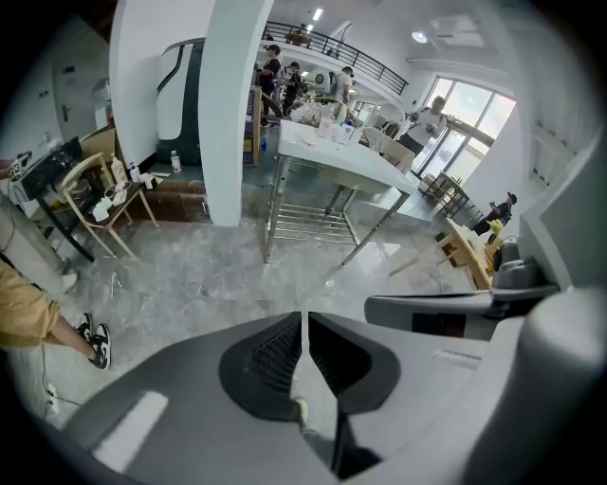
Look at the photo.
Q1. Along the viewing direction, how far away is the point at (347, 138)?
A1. ~75.2 cm.

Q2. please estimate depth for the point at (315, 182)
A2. ~139.2 cm.

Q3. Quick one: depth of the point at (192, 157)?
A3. ~95.8 cm.

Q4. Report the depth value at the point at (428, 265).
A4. ~171.0 cm.

